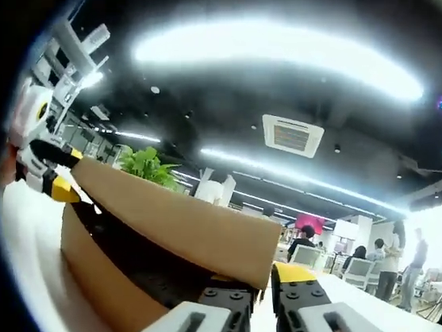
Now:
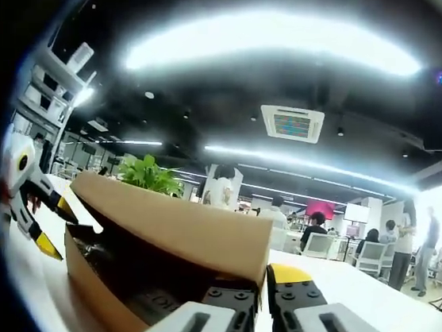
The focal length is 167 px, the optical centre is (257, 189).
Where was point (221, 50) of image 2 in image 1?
[231, 55]
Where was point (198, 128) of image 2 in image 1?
[198, 129]
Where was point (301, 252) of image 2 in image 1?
[287, 263]
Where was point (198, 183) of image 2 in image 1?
[191, 186]
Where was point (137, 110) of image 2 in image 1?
[141, 103]
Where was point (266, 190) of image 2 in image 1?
[257, 199]
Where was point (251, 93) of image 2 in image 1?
[255, 101]
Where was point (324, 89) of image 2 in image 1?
[327, 105]
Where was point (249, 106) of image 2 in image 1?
[251, 113]
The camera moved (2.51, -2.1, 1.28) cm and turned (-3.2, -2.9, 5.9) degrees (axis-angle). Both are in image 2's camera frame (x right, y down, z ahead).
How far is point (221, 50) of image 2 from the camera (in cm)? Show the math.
Same point in image 1: (231, 55)
Lens distortion: too large to triangulate
Depth by eye ≈ 150.8 cm
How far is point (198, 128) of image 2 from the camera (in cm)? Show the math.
Same point in image 1: (198, 129)
Lens distortion: too large to triangulate
Depth by eye ≈ 333.1 cm
